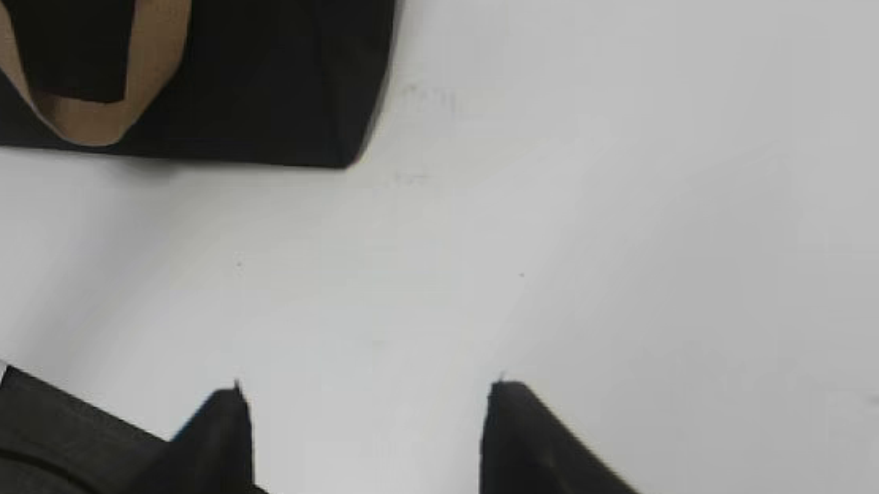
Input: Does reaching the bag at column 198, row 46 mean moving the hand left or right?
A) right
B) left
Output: B)
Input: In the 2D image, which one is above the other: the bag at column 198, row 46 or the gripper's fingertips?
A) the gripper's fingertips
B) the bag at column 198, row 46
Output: B)
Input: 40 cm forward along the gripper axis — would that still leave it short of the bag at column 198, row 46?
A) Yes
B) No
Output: B)
